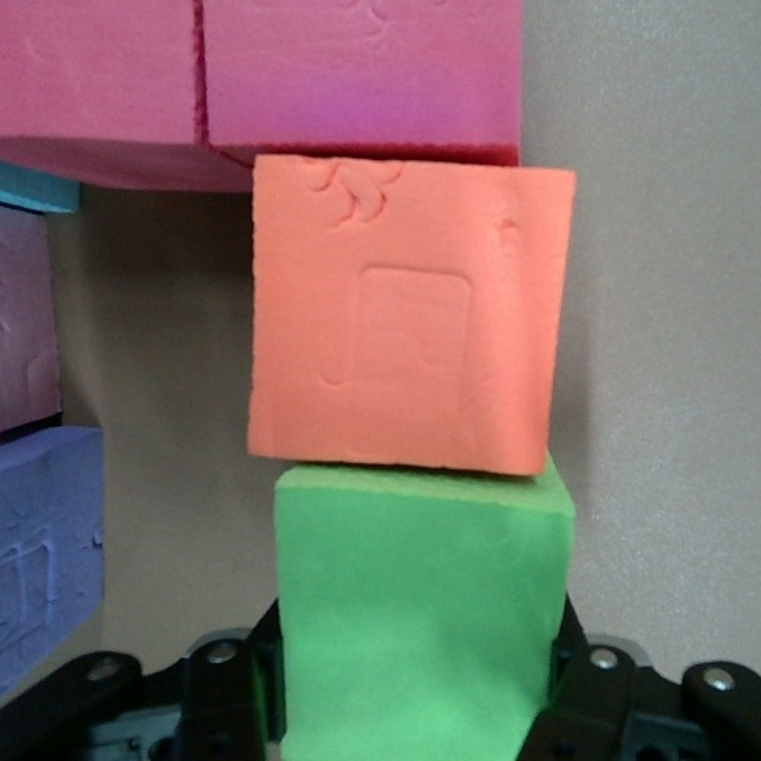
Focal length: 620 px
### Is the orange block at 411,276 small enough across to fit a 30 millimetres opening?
no

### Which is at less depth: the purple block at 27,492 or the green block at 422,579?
green block

